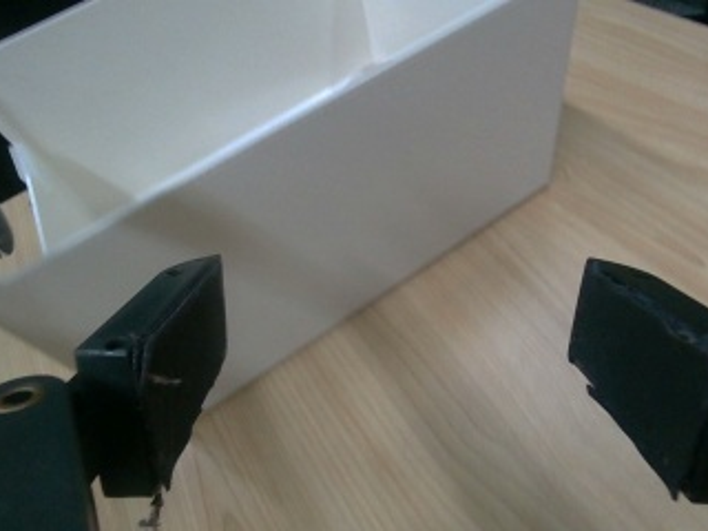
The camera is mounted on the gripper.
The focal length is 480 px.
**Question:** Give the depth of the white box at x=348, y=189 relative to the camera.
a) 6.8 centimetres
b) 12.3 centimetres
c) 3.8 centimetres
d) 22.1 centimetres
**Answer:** d

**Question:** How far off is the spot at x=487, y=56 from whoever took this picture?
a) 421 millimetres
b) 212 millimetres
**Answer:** b

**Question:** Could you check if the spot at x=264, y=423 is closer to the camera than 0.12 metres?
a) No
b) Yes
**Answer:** a

